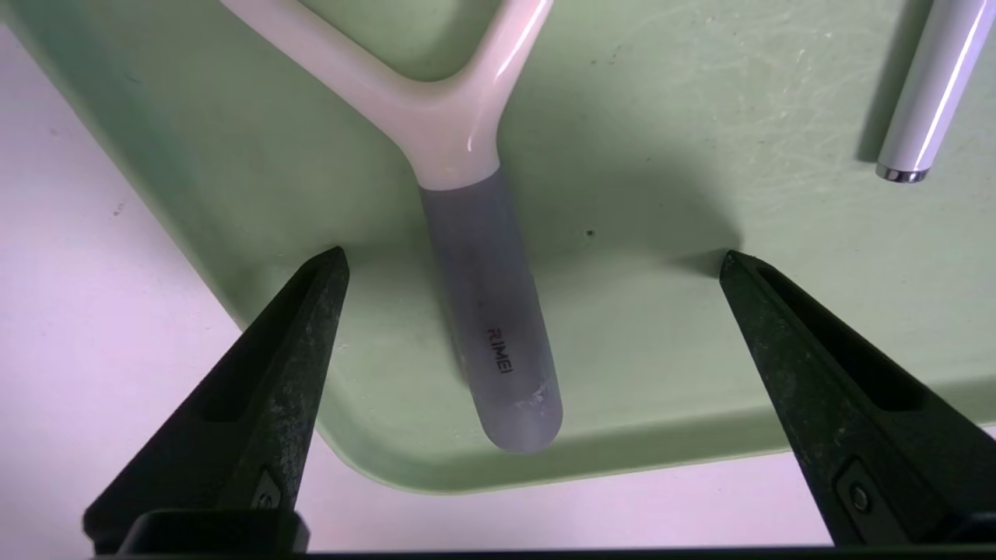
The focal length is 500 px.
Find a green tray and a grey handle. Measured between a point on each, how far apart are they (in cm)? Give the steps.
Green tray: pixel (696, 113), depth ≈ 10.3 cm
Grey handle: pixel (496, 313), depth ≈ 11.0 cm
Difference in the image plane ≈ 5.9 cm
Depth difference = 11.0 - 10.3 = 0.7 cm
Distance = √(difference in the image plane² + depth difference²) = √(5.9² + 0.7²) = 5.9 cm
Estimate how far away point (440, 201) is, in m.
0.099
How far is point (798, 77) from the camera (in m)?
0.098
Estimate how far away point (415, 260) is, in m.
0.125
